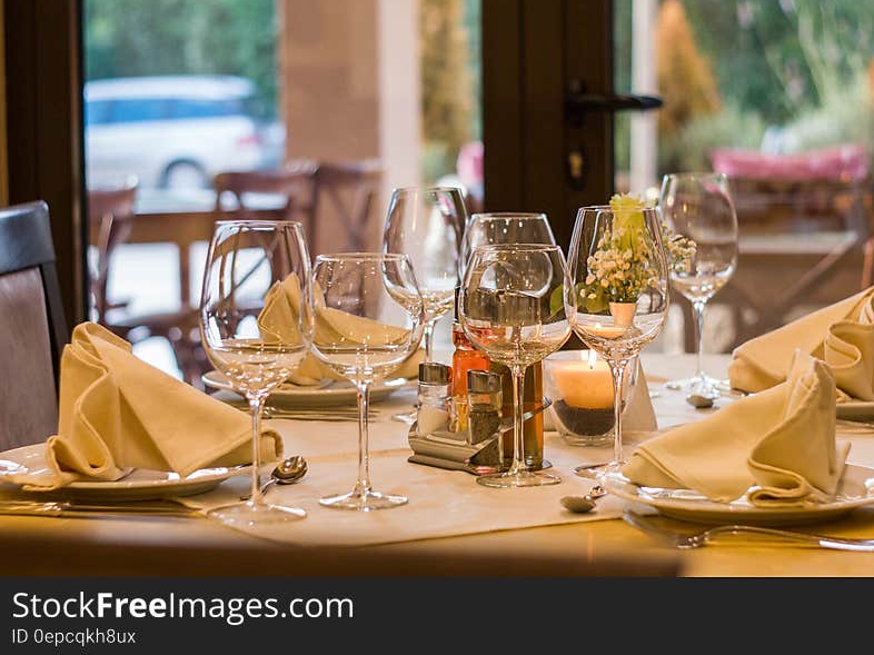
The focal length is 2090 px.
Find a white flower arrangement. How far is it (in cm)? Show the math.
Location: (628, 257)
Edge pixels: (586, 308), (661, 220)
Size in pixels = √((661 − 586)² + (308 − 220)²) = 116 px
Actual size ≈ 9.5 cm
Depth = focal length × actual size ÷ size in pixels = 2090 × 9.5 ÷ 116 = 171.2 cm
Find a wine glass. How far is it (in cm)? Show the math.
Location: (251, 337)
Edge pixels: (254, 221), (256, 524)
Size in pixels = √((256 − 254)² + (524 − 221)²) = 303 px
Actual size ≈ 23.4 cm
Depth = focal length × actual size ÷ size in pixels = 2090 × 23.4 ÷ 303 = 161.4 cm
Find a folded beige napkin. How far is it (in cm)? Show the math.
Location: (136, 418)
Edge pixels: (60, 405), (280, 445)
Size in pixels = √((280 − 60)² + (445 − 405)²) = 224 px
Actual size ≈ 18.4 cm
Depth = focal length × actual size ÷ size in pixels = 2090 × 18.4 ÷ 224 = 171.7 cm
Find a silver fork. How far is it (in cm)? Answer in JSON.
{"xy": [751, 531], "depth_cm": 154.8}
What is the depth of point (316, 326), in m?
1.622
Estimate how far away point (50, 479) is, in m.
1.677
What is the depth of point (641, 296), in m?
1.725
